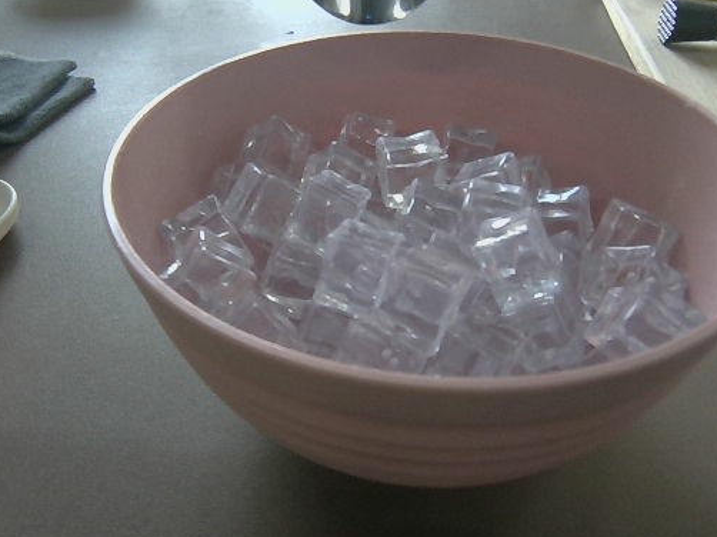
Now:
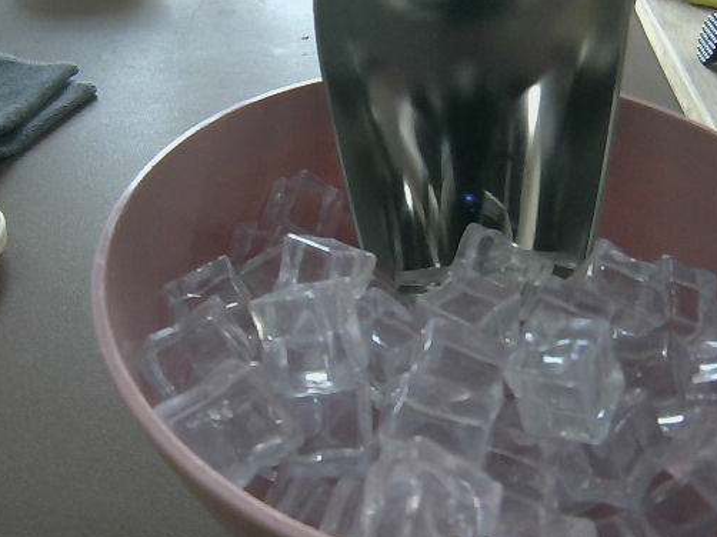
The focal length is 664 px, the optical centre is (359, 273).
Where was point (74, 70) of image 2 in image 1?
[73, 66]
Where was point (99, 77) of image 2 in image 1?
[96, 72]
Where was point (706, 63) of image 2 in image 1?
[665, 43]
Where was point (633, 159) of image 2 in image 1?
[586, 109]
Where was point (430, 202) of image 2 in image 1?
moved
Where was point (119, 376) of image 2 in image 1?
[141, 265]
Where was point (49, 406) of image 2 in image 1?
[66, 351]
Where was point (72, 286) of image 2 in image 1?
[81, 251]
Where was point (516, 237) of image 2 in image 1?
moved
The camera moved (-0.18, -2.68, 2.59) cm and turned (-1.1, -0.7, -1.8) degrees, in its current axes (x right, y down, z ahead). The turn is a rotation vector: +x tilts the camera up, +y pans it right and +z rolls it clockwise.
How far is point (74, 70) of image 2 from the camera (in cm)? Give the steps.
Match in image 1: (73, 66)
Lens distortion: small
With the camera's turn undone = (73, 66) rotated by (1.1, 0.7, 1.8) degrees = (88, 44)
Parallax in y = 44 - 70 = -26 px
Pixels from centre = 44 - 273 = -229 px
Depth = (focal length × move down - pixels from centre × move ahead) / parallax = (664 × (-2.68) - (-229) × 2.59) / (-26) = (-1779.52 - (-593.11)) / (-26) = -1186.41 / (-26) = 45.6 cm
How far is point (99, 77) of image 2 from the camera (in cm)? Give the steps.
Match in image 1: (96, 72)
Lens distortion: small
With the camera's turn undone = (96, 72) rotated by (1.1, 0.7, 1.8) degrees = (110, 51)
Parallax in y = 51 - 77 = -26 px
Pixels from centre = 51 - 273 = -222 px
Depth = (focal length × move down - pixels from centre × move ahead) / parallax = (664 × (-2.68) - (-222) × 2.59) / (-26) = (-1779.52 - (-574.98)) / (-26) = -1204.54 / (-26) = 46.3 cm
